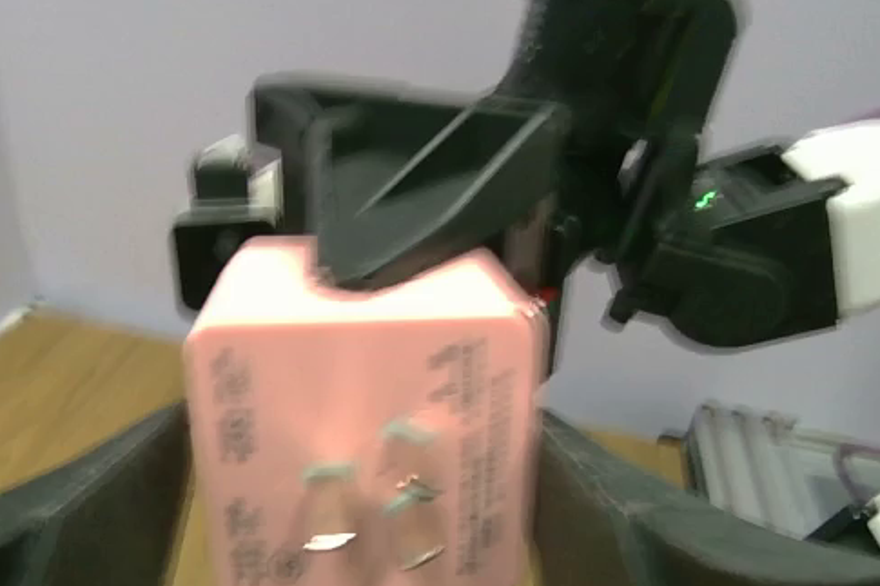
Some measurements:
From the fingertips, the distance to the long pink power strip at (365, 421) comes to 3 centimetres.
